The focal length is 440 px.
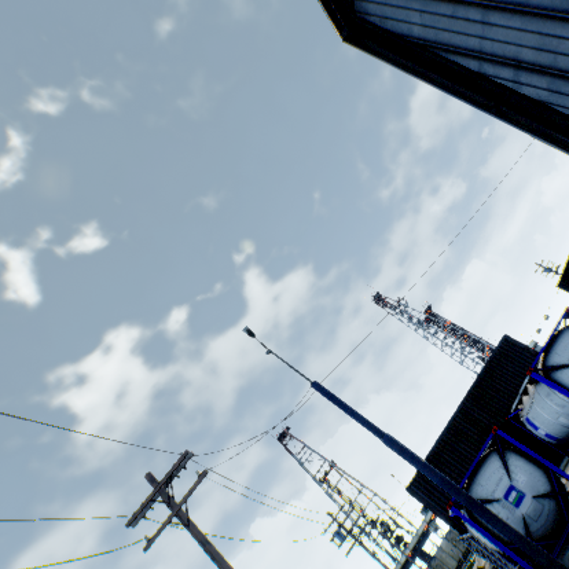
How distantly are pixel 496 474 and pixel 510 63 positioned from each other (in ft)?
38.7

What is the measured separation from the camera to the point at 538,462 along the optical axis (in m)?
13.1

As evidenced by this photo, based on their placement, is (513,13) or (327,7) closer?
(513,13)

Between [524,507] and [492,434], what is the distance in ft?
7.10

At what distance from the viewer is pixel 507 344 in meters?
28.5

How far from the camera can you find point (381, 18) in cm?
1152

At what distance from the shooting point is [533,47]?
30.1 ft

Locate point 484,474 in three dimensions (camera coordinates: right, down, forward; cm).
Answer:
(638, 600, 1336)

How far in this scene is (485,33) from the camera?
973 cm

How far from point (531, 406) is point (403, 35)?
48.1 ft

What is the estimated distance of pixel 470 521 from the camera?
42.1 ft

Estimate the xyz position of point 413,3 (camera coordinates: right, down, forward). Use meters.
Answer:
(3.25, -7.01, 10.49)

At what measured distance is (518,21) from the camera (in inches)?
353

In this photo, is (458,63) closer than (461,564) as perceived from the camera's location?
Yes

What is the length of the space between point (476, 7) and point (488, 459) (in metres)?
12.8

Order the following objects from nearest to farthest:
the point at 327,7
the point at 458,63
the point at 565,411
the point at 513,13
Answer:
the point at 513,13 → the point at 458,63 → the point at 327,7 → the point at 565,411

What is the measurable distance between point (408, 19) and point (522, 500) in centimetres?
1401

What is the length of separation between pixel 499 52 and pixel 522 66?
65 cm

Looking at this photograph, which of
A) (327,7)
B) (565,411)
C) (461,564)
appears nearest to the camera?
(327,7)

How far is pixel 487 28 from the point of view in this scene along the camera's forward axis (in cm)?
960

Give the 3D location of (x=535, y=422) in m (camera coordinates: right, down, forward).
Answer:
(10.77, 5.87, 17.74)

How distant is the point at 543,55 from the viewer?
9.15 metres
